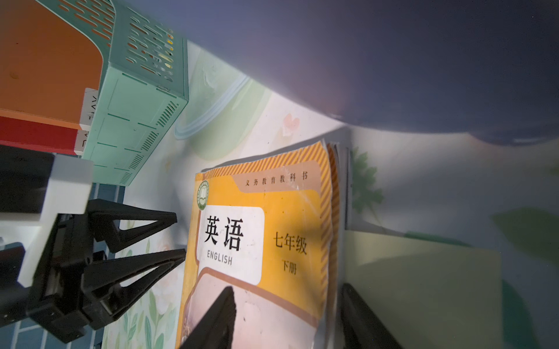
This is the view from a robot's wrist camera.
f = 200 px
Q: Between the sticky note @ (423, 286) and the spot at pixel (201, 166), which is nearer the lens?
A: In the comparison between the spot at pixel (201, 166) and the sticky note @ (423, 286), the closer to the camera is the sticky note @ (423, 286).
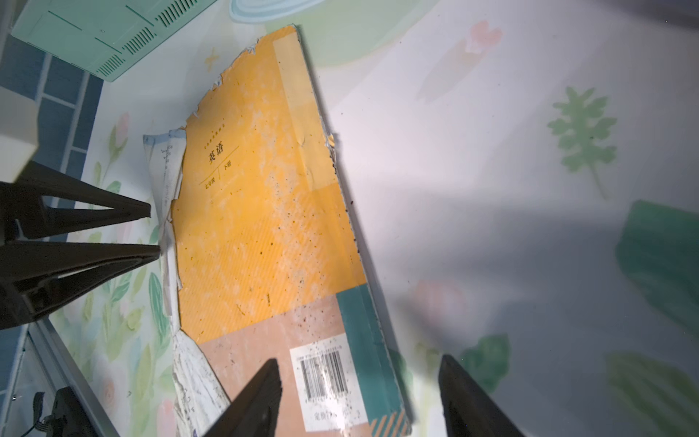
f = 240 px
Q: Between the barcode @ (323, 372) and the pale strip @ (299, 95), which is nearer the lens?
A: In the comparison between the pale strip @ (299, 95) and the barcode @ (323, 372), the closer to the camera is the barcode.
